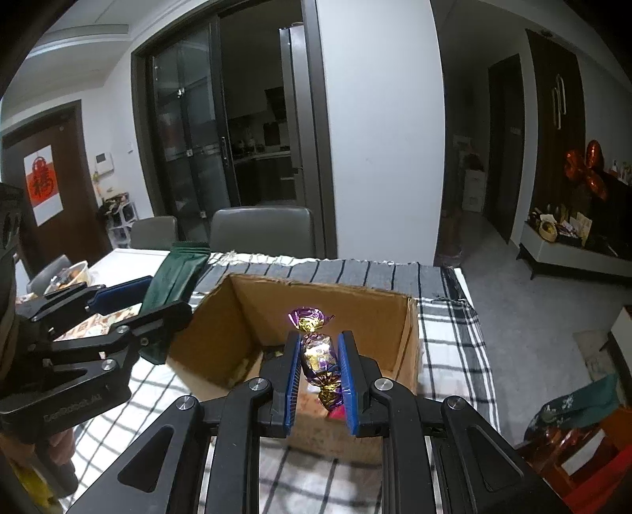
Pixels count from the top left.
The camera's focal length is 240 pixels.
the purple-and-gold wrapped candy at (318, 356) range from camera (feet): 0.4
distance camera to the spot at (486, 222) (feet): 8.3
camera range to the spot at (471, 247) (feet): 6.7
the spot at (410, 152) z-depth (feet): 3.5
